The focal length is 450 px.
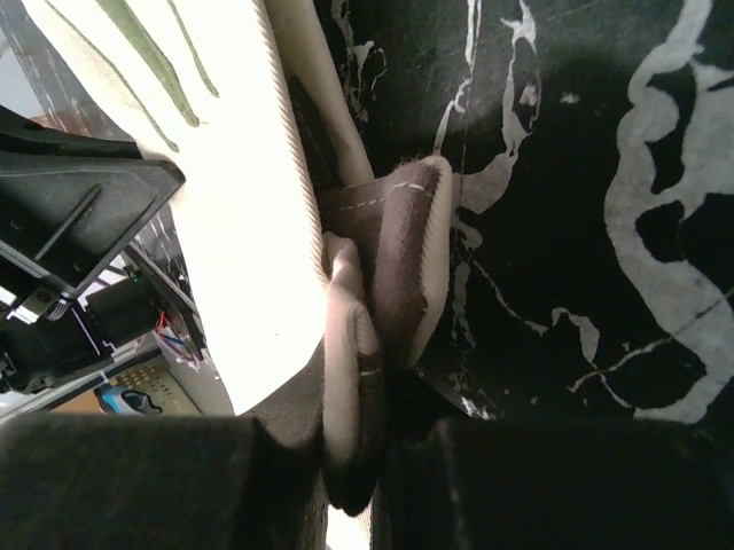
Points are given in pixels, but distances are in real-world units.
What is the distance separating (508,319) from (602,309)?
0.077 feet

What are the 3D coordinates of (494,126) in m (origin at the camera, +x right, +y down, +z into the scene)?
(0.024, -0.029, 0.084)

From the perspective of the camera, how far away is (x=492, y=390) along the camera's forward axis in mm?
122

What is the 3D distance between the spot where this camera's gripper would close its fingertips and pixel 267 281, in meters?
0.041

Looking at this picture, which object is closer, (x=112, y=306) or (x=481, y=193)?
(x=481, y=193)

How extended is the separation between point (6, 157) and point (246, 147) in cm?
12.3

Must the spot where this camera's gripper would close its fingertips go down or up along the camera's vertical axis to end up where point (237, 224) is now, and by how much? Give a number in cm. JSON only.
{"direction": "up", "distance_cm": 3.9}

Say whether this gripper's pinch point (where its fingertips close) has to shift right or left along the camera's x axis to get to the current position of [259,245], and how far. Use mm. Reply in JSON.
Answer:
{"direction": "left", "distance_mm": 35}

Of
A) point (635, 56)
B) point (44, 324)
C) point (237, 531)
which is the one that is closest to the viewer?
point (237, 531)

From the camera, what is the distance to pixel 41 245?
20.2 cm

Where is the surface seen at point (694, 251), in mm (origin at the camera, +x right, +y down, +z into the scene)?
(50, -4, 67)

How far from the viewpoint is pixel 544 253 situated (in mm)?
89

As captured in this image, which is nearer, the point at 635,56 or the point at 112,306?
the point at 635,56

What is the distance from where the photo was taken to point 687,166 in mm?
63

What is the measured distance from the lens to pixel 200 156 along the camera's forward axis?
6.21 inches

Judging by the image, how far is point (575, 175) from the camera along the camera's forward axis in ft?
0.250

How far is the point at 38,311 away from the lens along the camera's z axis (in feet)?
0.678

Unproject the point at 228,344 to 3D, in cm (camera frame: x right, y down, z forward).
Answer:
(-6.2, 2.9, 20.1)

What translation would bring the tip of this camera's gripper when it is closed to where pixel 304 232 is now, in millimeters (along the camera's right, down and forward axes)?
(-12, -30, -49)

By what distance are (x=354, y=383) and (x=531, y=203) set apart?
47mm

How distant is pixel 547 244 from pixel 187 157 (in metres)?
0.134

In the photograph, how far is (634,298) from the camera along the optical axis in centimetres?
7.8

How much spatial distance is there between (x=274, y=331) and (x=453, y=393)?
2.89 inches

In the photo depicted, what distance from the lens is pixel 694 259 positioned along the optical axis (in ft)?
0.223

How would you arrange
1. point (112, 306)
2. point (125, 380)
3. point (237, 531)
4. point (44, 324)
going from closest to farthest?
point (237, 531)
point (44, 324)
point (112, 306)
point (125, 380)

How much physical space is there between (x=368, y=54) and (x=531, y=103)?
41mm

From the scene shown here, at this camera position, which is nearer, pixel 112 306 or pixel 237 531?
pixel 237 531
